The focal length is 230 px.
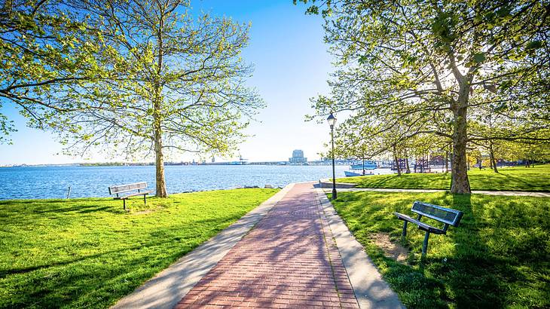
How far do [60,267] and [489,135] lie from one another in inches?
683

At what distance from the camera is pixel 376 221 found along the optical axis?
8148 mm

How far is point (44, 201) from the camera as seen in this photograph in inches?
445

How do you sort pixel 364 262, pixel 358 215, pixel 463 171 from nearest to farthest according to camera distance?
pixel 364 262
pixel 358 215
pixel 463 171

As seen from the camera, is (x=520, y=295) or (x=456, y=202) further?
(x=456, y=202)

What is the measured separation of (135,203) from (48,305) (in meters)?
8.69

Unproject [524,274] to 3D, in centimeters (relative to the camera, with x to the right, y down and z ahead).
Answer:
(434, 209, 404)

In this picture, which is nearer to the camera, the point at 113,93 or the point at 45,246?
the point at 45,246

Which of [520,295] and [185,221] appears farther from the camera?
[185,221]

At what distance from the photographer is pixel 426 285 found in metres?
3.88

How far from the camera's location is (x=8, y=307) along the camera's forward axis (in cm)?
350

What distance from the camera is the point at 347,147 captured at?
37.7ft

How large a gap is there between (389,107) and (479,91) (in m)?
6.40

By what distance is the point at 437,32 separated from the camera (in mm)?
3883

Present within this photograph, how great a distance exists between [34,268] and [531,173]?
34480mm

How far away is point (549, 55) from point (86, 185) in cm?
6149

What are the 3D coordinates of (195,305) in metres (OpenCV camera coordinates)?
(-1.21, 2.29, 3.51)

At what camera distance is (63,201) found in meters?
11.6

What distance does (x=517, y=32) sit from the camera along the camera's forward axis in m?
4.57

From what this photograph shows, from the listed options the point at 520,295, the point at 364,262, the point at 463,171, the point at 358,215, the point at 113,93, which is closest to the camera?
the point at 520,295

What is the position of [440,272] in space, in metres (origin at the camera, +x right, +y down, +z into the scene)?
(3.09, 2.20, 4.33)

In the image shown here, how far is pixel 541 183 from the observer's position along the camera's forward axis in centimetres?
1527

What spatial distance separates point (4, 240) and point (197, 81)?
10038mm
